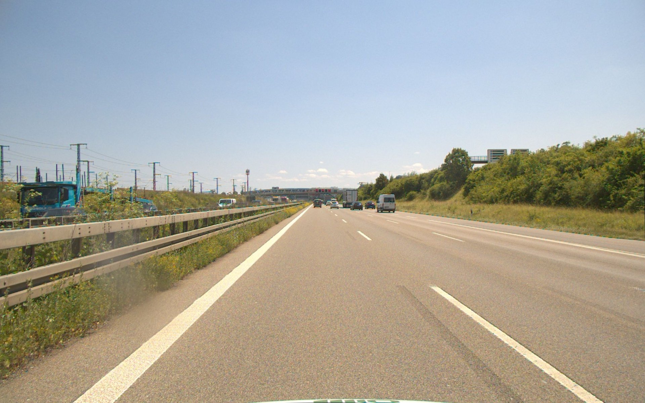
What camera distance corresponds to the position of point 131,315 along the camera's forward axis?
723cm

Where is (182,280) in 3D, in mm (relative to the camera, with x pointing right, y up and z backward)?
(-2770, -1496, -10364)

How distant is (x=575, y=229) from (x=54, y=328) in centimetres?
2922

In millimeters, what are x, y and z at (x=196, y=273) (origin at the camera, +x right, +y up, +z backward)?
(-2756, -1506, -11369)

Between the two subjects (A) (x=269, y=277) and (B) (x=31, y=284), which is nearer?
(B) (x=31, y=284)

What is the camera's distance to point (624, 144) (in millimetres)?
46614

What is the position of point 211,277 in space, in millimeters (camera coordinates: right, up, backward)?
(-2314, -1506, -10762)

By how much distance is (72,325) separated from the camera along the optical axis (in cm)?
600

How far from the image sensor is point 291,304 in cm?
800

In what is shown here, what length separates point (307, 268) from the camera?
12.4 metres

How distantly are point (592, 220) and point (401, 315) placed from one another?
31.5 metres

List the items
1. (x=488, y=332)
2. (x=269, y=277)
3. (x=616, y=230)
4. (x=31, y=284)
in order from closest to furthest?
(x=31, y=284)
(x=488, y=332)
(x=269, y=277)
(x=616, y=230)

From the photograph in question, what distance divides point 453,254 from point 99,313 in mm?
11334

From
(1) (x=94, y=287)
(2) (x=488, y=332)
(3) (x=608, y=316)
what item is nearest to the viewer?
(2) (x=488, y=332)

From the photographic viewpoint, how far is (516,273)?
11.8 m

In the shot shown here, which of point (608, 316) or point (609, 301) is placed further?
point (609, 301)

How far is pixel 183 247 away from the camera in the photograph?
485 inches

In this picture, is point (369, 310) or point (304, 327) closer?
point (304, 327)

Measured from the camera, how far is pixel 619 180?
129 ft

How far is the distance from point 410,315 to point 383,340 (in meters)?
1.47

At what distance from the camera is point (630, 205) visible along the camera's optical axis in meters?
35.8

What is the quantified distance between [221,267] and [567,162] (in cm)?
4630

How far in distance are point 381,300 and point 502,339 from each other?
2619mm
